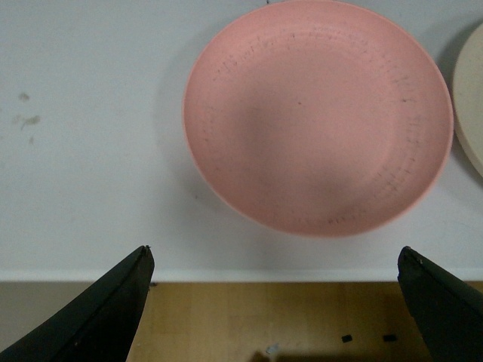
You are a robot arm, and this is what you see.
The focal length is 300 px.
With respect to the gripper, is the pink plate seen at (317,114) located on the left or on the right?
right
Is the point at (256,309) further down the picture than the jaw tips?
yes
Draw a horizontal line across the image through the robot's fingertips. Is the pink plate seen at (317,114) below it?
no
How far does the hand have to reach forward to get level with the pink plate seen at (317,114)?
19.7 cm
